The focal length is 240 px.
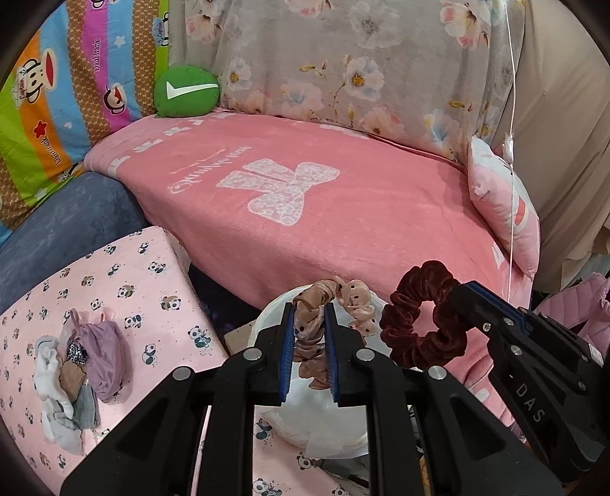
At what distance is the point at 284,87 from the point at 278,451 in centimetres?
110.8

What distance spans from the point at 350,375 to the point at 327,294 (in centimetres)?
6.7

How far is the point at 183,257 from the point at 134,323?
29.2cm

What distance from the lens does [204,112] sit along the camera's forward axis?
92.8 cm

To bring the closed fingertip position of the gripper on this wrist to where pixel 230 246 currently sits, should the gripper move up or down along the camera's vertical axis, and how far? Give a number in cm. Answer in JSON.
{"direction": "up", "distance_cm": 4.2}

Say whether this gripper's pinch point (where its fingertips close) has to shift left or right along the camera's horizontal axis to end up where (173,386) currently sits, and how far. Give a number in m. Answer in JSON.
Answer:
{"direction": "left", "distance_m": 0.045}

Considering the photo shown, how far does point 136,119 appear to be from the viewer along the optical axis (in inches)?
29.87

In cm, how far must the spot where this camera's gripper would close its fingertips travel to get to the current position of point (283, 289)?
32.2

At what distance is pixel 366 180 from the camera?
56.9cm

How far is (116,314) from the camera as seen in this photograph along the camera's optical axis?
0.276 meters

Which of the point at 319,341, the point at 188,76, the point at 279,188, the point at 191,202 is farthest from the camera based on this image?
the point at 188,76

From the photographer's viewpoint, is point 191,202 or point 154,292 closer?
point 154,292

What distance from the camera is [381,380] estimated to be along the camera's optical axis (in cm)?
6.5

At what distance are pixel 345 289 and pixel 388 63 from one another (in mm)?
844

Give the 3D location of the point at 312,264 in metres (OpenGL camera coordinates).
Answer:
(0.003, -0.024, -0.387)

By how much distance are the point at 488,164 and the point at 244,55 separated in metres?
1.023

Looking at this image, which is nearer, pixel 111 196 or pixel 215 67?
pixel 111 196

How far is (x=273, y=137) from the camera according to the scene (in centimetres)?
71.1

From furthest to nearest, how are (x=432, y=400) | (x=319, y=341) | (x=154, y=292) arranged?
(x=154, y=292), (x=319, y=341), (x=432, y=400)

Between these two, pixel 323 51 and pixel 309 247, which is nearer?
pixel 309 247

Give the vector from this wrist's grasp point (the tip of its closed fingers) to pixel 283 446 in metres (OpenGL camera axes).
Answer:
(-0.031, -0.196, -0.072)

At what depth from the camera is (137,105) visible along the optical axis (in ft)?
2.352

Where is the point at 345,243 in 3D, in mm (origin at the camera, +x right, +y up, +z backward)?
(61, 12, -404)

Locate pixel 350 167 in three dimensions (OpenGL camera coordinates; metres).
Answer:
(0.111, 0.227, -0.611)

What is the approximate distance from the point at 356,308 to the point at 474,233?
0.510m

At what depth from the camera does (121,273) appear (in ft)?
1.083

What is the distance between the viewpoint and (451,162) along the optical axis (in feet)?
2.446
